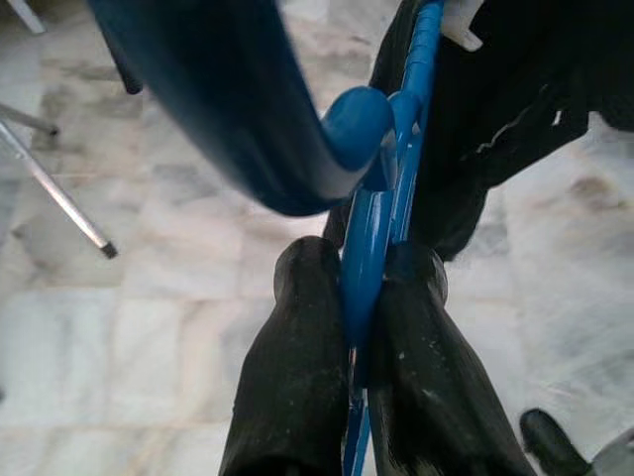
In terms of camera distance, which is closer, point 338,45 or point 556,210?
point 556,210

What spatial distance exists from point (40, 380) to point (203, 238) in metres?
0.417

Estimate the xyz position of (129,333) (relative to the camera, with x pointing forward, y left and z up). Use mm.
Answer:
(819, 391, -195)

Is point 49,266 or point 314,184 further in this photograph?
point 49,266

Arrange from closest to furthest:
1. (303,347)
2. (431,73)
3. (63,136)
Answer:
(303,347) → (431,73) → (63,136)

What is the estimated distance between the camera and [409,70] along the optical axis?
122 mm

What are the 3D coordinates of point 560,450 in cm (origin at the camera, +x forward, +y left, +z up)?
(66.4, -39.5, -35.1)

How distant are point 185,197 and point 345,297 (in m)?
0.935

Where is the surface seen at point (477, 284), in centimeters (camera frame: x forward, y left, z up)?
(84.8, -33.1, -9.7)

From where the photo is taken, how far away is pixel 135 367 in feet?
2.585

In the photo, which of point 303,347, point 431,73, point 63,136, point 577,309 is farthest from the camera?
point 63,136

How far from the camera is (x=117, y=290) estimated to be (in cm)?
86.0

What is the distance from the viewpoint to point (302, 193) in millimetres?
70

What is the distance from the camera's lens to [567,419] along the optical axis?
0.723 m

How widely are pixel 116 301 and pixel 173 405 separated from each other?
257mm

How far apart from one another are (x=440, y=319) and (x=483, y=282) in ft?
2.794

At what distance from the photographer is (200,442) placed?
725 mm

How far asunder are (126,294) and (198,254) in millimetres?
171

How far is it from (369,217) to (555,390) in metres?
0.845

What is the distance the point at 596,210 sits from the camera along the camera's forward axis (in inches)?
35.86

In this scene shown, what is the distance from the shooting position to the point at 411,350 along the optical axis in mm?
62

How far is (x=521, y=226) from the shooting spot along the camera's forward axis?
2.958 ft
